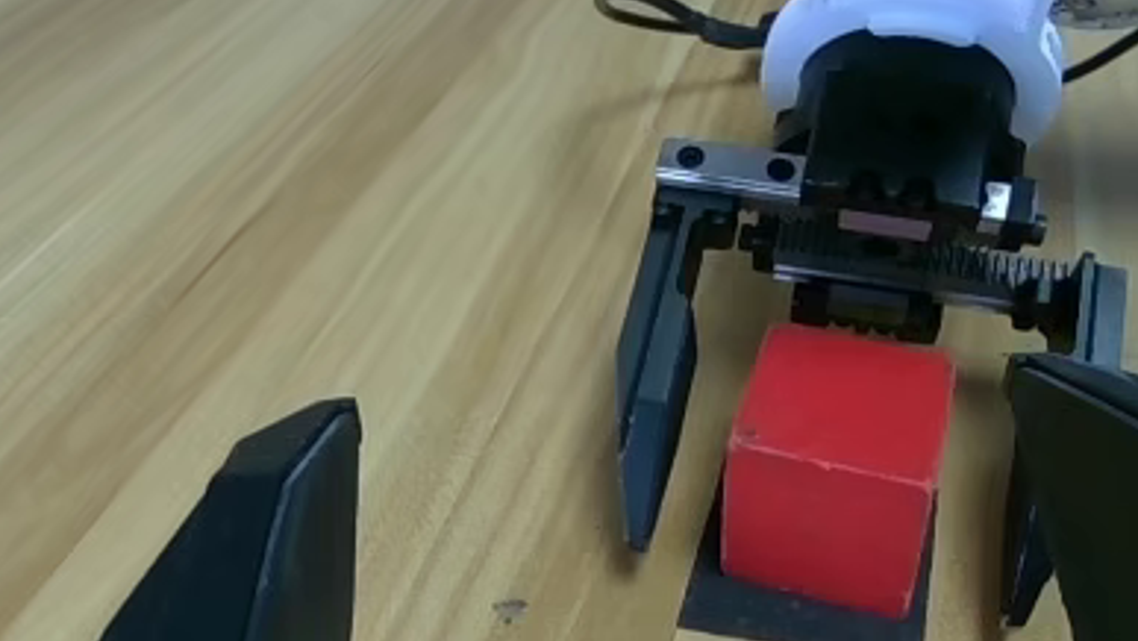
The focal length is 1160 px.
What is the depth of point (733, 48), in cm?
44.0
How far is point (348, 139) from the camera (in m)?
0.405
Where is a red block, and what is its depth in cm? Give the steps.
Pixel: (833, 451)
Endpoints: (807, 594), (857, 337)
Size in pixels = √((857 − 807)² + (594 − 337)²) = 262 px
Physical size ≈ 5.5 cm
Distance = focal length × physical size / size in pixels = 1160 × 5.5 / 262 = 24.4 cm
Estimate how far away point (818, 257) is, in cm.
25.7
